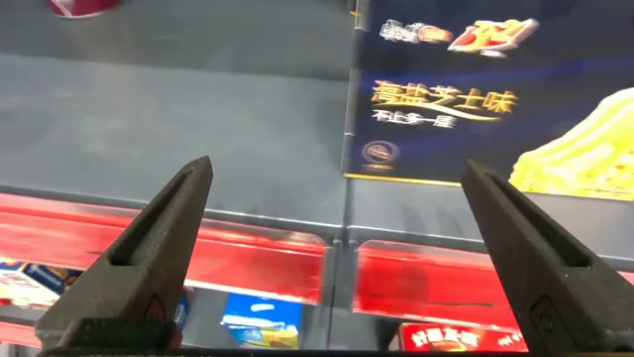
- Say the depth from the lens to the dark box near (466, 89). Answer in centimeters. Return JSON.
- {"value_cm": 13.9}
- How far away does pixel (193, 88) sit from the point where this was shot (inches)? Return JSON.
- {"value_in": 9.6}
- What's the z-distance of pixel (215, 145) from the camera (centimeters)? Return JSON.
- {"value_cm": 20.9}
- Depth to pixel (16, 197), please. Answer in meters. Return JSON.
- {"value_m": 0.187}
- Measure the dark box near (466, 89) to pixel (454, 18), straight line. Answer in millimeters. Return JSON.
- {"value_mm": 33}
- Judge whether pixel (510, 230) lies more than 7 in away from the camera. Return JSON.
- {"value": false}
